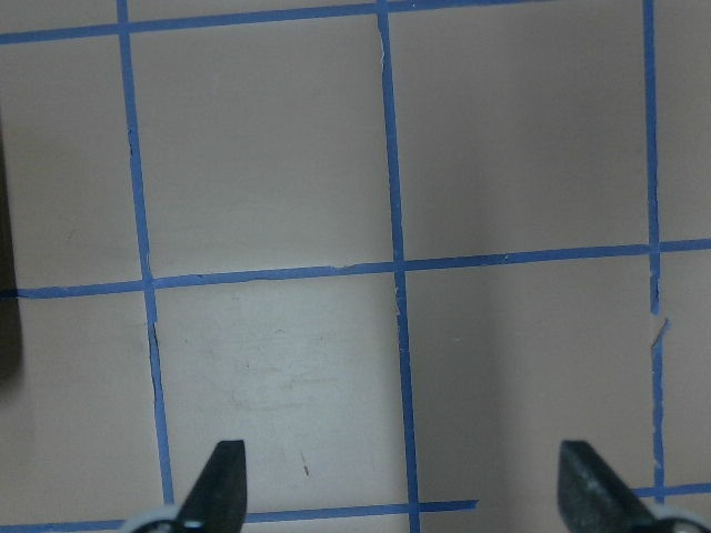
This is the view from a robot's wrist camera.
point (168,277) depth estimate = 48 cm
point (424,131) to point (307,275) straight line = 17 cm
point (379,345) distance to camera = 49 cm
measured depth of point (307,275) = 48 cm
